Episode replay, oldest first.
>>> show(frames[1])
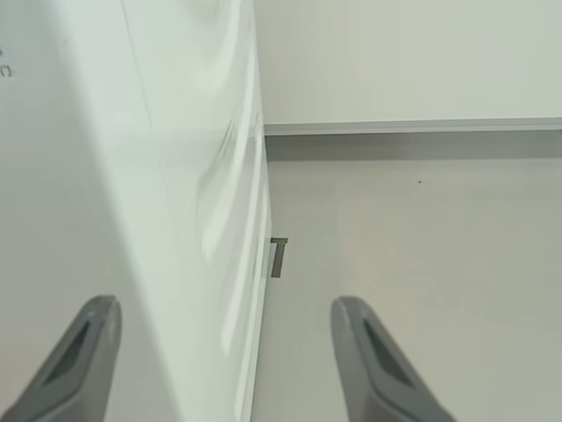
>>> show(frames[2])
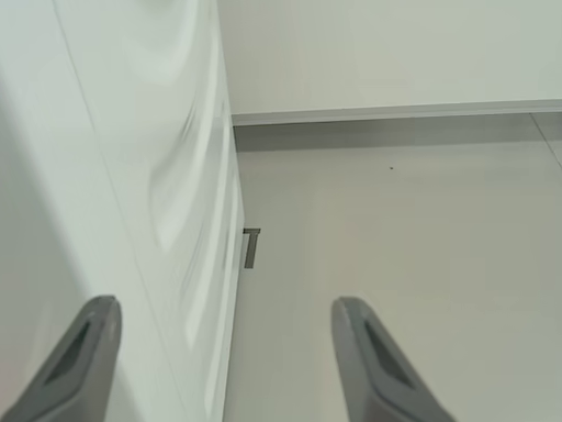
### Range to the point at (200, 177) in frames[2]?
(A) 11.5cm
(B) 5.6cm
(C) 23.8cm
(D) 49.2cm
D

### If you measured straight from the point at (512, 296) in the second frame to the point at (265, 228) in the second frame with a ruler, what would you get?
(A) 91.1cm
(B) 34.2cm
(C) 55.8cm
B

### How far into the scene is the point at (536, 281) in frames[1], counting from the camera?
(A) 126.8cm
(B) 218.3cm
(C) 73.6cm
C

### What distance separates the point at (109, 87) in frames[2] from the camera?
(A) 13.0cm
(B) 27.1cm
B

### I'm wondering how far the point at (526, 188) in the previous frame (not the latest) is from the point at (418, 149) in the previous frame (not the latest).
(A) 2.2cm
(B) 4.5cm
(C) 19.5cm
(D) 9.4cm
C

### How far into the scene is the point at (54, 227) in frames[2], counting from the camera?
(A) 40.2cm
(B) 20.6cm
B

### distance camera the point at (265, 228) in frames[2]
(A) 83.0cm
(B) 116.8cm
A

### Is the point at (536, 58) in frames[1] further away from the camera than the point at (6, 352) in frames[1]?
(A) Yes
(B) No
A

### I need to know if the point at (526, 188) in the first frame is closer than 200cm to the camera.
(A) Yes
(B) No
A

